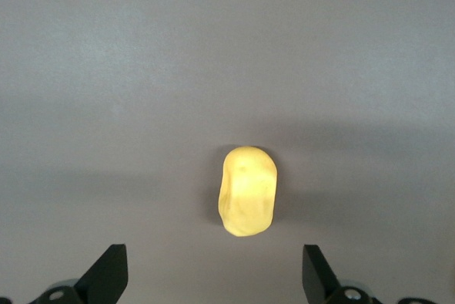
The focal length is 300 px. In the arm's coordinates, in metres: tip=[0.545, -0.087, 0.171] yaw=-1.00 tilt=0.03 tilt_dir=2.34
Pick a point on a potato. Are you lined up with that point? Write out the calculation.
Potato: at (248, 190)
Spot straight below the gripper: (227, 202)
Offset right in the image ≈ 0.020 m
Offset up in the image ≈ 0.013 m
Image right, in the arm's axes = (cos(yaw), sin(yaw)) = (cos(-1.00), sin(-1.00)) = (0.540, -0.841)
Image up, in the arm's axes = (-sin(yaw), cos(yaw)) = (0.841, 0.540)
Move = offset right * image right + offset up * image up = 0.020 * (0.540, -0.841) + 0.013 * (0.841, 0.540) = (0.022, -0.010) m
Goal = tip + move = (0.545, -0.087) + (0.022, -0.010) = (0.567, -0.097) m
Length of the move = sqrt(0.022^2 + (-0.010)^2) = 0.024 m
Lined up (within 0.02 m)? 0.024 >= 0.02, so no
